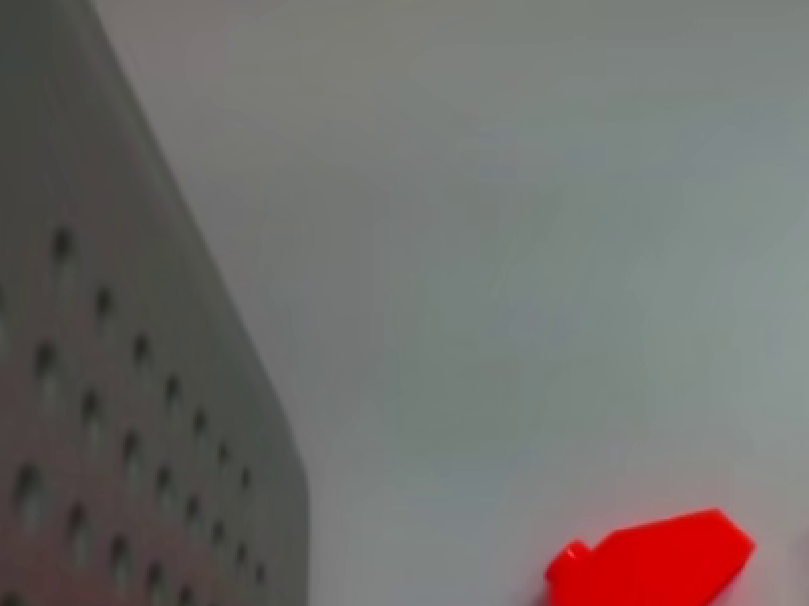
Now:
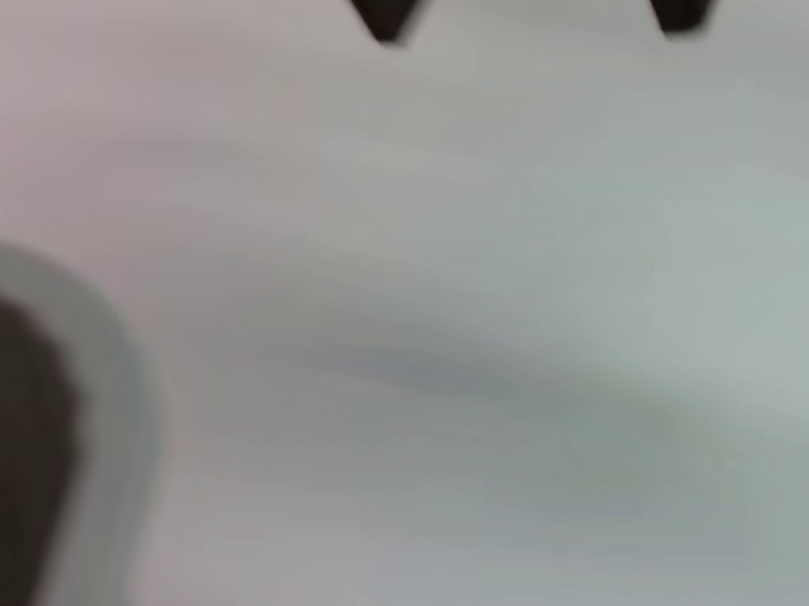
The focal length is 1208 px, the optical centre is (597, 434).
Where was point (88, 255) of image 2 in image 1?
out of view
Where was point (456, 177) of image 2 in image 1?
out of view
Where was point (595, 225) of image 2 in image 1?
out of view
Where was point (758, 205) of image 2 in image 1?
out of view
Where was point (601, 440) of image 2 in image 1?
out of view
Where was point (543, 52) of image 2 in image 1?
out of view
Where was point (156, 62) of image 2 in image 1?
out of view
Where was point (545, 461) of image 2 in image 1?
out of view
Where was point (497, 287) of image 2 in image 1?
out of view
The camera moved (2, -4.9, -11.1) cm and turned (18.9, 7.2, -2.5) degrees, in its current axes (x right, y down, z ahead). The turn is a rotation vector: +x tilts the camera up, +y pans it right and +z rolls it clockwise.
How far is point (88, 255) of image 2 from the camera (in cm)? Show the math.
In image 1: out of view, so can't triangulate
Depth ≈ 44.8 cm
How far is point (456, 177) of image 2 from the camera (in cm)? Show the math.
In image 1: out of view, so can't triangulate
Depth ≈ 50.7 cm
